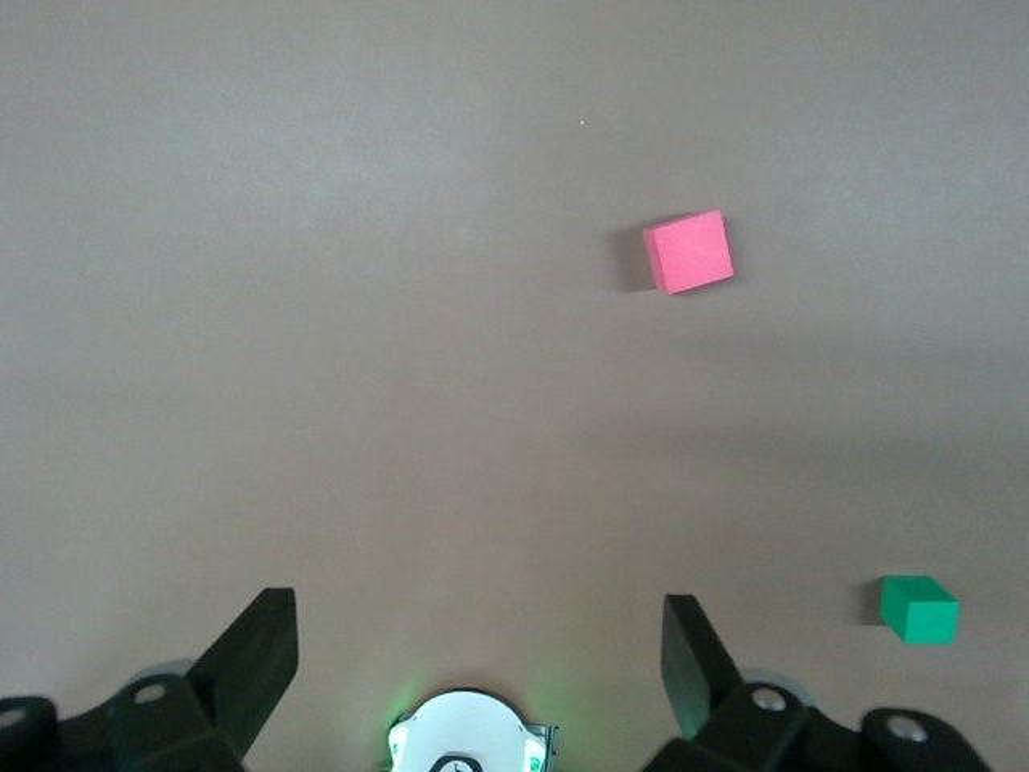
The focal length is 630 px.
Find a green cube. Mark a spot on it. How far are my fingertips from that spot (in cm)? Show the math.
Where the fingertips would meet: pixel (480, 628), depth ≈ 16.4 cm
Green cube: pixel (917, 607), depth ≈ 63.0 cm
Ahead = object depth - fingertip depth = 63.0 - 16.4 = 46.6 cm
Right of the fingertips ≈ 41.6 cm
Down from the fingertips ≈ 15.6 cm
Total distance = √(ahead² + right² + down²) = √(46.6² + 41.6² + 15.6²) = 64.4 cm
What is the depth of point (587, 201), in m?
0.596
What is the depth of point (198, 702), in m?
0.106
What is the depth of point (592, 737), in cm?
74.5
